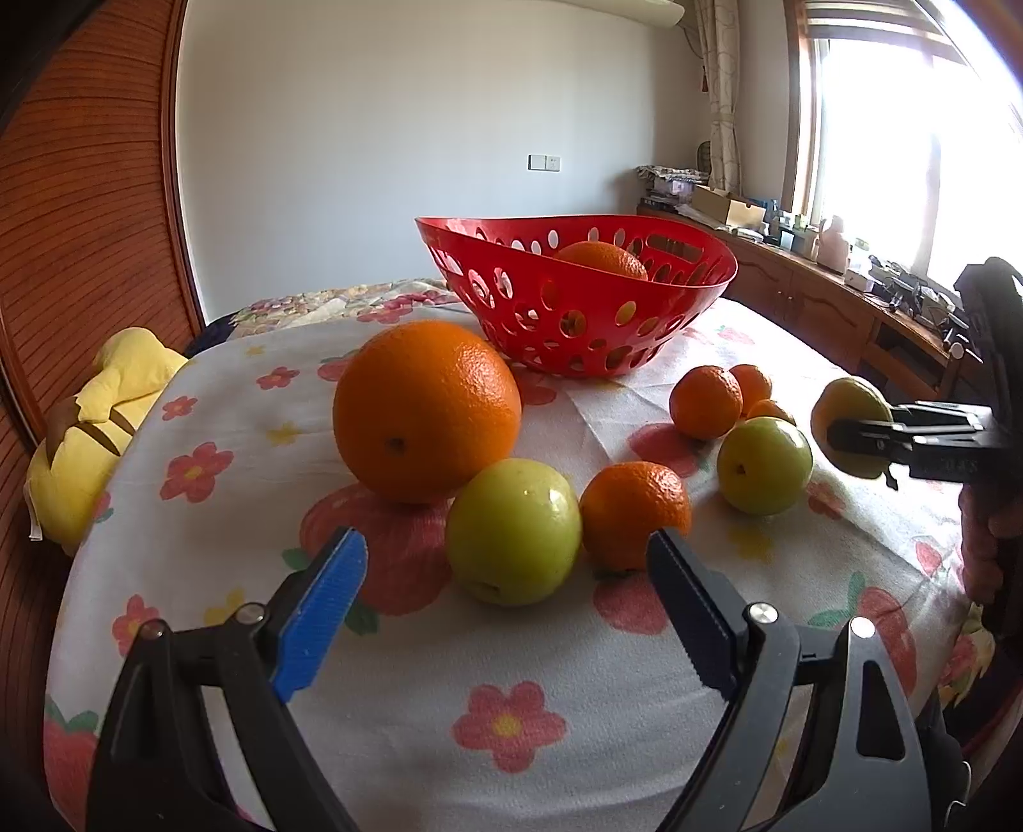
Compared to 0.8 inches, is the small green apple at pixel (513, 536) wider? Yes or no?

Yes.

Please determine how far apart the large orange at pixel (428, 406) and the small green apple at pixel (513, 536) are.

2.1 inches.

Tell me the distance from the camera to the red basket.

8.4 inches.

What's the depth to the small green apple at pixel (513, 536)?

4.7 inches.

